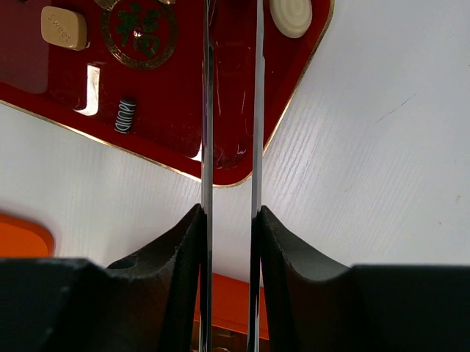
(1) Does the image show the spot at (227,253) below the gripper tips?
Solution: yes
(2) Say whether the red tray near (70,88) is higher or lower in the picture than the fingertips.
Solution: higher
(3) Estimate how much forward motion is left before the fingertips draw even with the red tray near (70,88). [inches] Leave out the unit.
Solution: 4.3
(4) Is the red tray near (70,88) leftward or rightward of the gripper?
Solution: left
